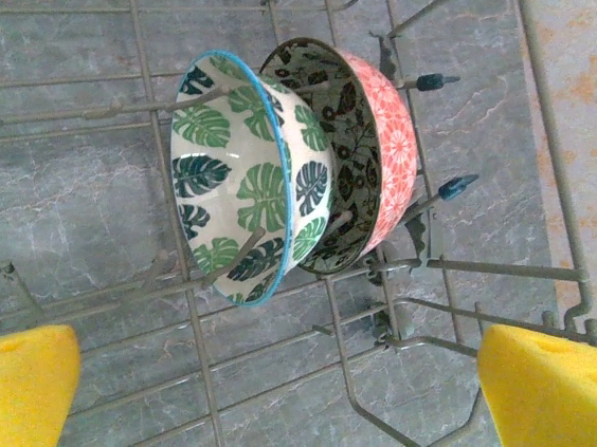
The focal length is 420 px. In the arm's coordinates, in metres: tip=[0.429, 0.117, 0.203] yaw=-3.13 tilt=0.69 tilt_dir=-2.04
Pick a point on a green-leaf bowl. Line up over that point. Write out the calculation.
Green-leaf bowl: at (243, 178)
Where the gripper would land: (185, 291)
Gap right in the image: about 0.034 m
Gap up in the image: about 0.067 m
Image right, in the arm's axes = (cos(yaw), sin(yaw)) = (cos(-3.13), sin(-3.13)) = (-1.000, -0.012)
Image up, in the arm's axes = (-sin(yaw), cos(yaw)) = (0.012, -1.000)
Move = gap right * image right + gap up * image up = 0.034 * (-1.000, -0.012) + 0.067 * (0.012, -1.000) = (-0.033, -0.067) m
Target = tip + move = (0.429, 0.117) + (-0.033, -0.067) = (0.396, 0.050) m
Distance to move = sqrt((-0.033)^2 + (-0.067)^2) = 0.075 m
Lined up already (within 0.02 m)? 0.075 >= 0.02, so no
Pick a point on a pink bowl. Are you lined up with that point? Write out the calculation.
Pink bowl: at (384, 141)
Where the gripper would land: (185, 291)
Gap right in the image: about 0.060 m
Gap up in the image: about 0.064 m
Image right, in the arm's axes = (cos(yaw), sin(yaw)) = (cos(-3.13), sin(-3.13)) = (-1.000, -0.012)
Image up, in the arm's axes = (-sin(yaw), cos(yaw)) = (0.012, -1.000)
Move = gap right * image right + gap up * image up = 0.060 * (-1.000, -0.012) + 0.064 * (0.012, -1.000) = (-0.059, -0.065) m
Target = tip + move = (0.429, 0.117) + (-0.059, -0.065) = (0.370, 0.052) m
Distance to move = sqrt((-0.059)^2 + (-0.065)^2) = 0.088 m
Lined up (within 0.02 m)? 0.088 >= 0.02, so no
